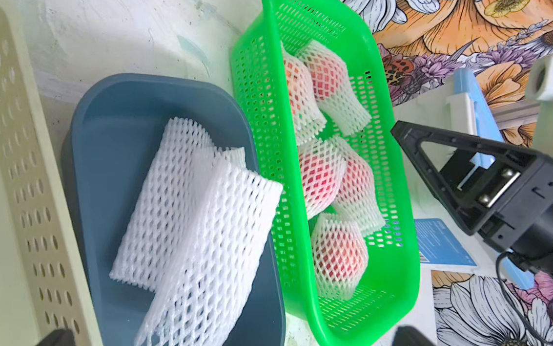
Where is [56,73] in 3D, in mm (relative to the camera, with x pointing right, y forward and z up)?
(-176, 241, 75)

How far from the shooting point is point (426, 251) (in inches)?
25.10

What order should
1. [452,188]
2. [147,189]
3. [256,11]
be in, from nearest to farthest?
[147,189], [452,188], [256,11]

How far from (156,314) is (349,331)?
0.206 metres

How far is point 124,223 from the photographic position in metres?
0.265

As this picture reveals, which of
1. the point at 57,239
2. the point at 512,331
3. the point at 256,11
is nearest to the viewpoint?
the point at 57,239

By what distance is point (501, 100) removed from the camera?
834 mm

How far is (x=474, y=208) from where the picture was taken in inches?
10.69

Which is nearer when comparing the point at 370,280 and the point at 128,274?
the point at 128,274

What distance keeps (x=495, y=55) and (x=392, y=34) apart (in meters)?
0.217

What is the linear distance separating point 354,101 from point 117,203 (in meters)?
0.336

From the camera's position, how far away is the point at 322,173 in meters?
0.380

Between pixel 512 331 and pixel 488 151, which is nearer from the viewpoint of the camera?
pixel 488 151

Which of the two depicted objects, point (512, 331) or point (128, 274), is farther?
point (512, 331)

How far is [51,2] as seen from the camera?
246 mm

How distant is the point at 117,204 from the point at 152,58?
142mm

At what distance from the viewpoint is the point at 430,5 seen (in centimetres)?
59.0

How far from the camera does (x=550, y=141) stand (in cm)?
27.5

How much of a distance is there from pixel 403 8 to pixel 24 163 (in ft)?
2.027

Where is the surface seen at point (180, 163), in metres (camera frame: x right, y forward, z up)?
(-0.085, 0.279, 0.008)

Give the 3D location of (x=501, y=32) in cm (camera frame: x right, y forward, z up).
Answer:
(40.2, 64.0, 24.0)

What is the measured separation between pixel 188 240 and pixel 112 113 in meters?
0.122

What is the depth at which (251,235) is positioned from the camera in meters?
0.246
